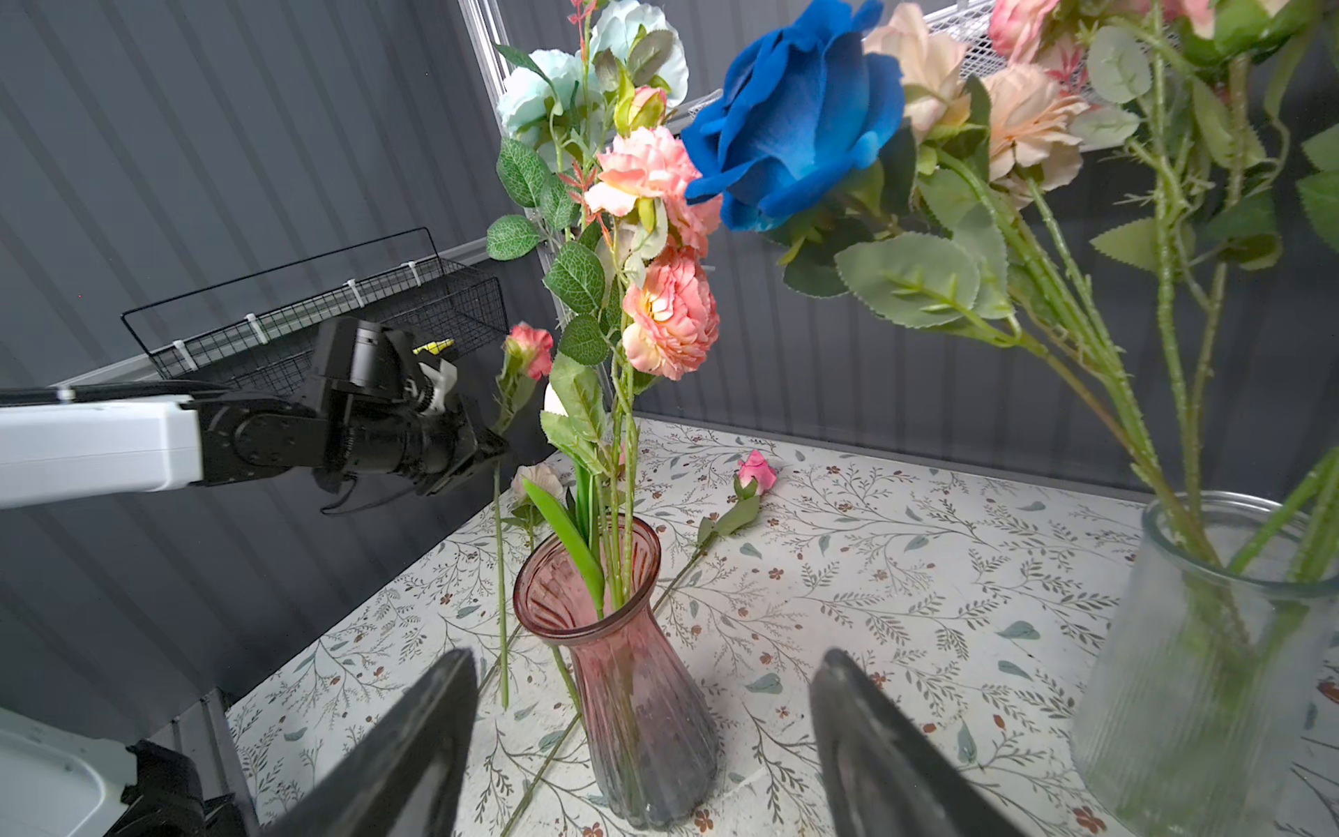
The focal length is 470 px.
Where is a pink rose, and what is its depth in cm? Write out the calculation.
Position in the image: (671, 333)
Endpoints: (628, 313), (717, 315)
Span in pixels = √((717 - 628)² + (315 - 313)²) = 89 px
Actual span ≈ 5.4 cm
Distance from the camera = focal length × actual span / span in pixels = 470 × 5.4 / 89 = 28.5 cm
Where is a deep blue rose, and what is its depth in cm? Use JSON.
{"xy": [806, 114], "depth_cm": 14.1}
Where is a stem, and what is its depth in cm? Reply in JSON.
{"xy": [499, 664], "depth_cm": 51.9}
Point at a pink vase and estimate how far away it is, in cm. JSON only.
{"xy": [644, 707], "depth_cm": 31.4}
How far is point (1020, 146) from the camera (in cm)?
25.4
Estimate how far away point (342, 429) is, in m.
0.386
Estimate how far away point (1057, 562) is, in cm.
45.6
